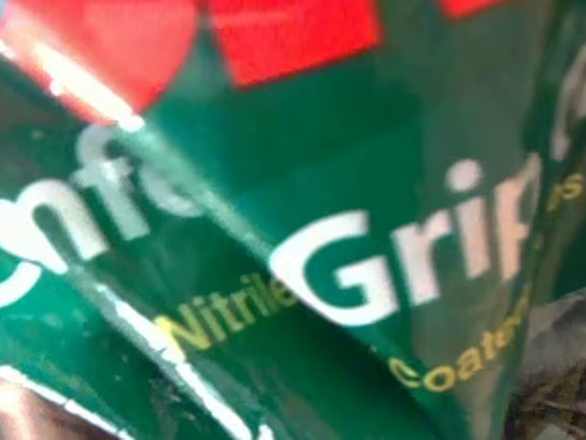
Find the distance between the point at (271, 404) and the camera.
about 2.7 inches
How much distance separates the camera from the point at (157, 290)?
about 2.7 inches
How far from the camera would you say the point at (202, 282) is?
about 2.8 inches
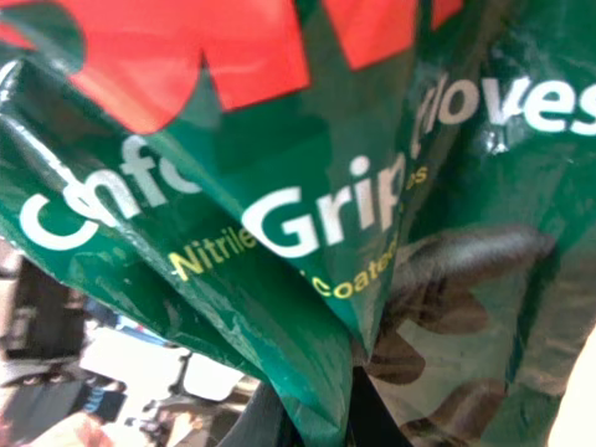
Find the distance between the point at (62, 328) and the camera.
about 16.6 inches
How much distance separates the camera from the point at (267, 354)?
about 2.8 inches
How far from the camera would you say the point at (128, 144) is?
about 2.6 inches
